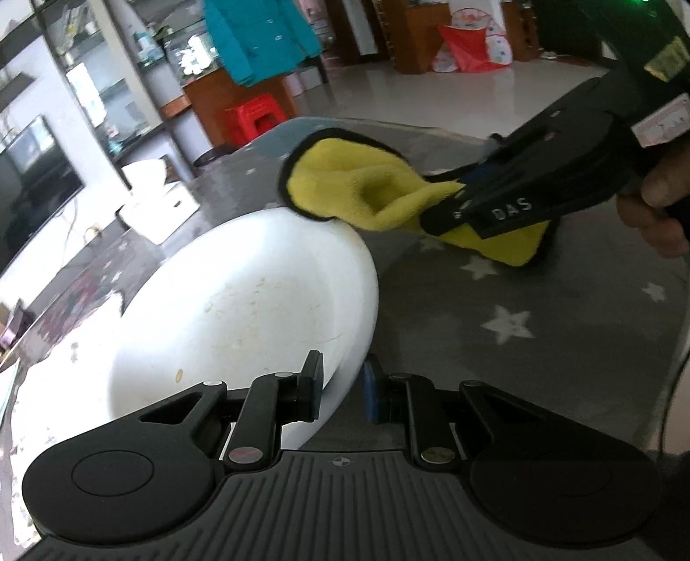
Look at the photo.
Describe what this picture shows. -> A black gripper is in front of a white dish on a dark star-patterned table, while another black gripper, marked DAS, holds a yellow cloth at the dish's rim in a home-like room.
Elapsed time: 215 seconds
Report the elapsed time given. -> The elapsed time is 215 seconds.
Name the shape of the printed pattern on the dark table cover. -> Five-pointed stars
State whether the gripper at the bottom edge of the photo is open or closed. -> The gripper is open.
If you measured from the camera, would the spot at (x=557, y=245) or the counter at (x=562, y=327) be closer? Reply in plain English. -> The counter at (x=562, y=327) is the nearer one.
